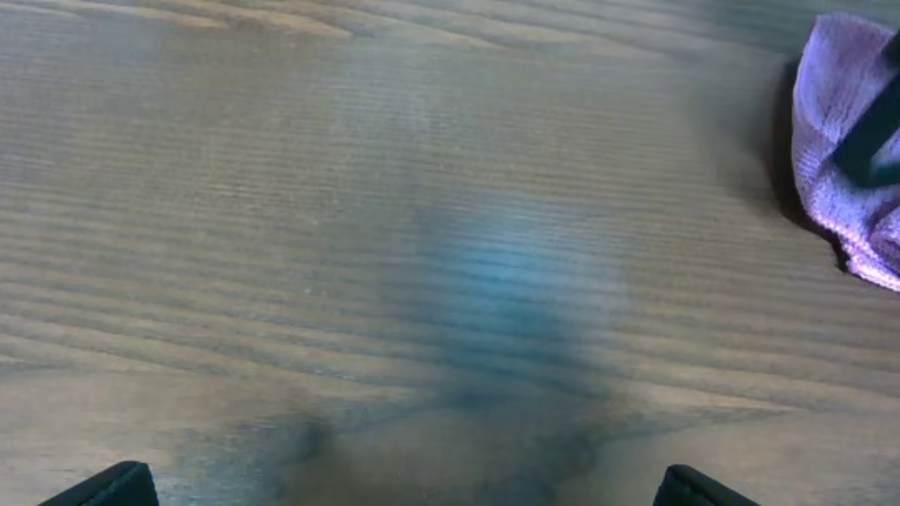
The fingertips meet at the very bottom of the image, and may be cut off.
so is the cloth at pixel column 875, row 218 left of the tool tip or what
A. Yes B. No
B

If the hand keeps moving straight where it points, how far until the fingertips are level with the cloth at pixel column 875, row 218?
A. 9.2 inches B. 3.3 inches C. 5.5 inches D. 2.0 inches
C

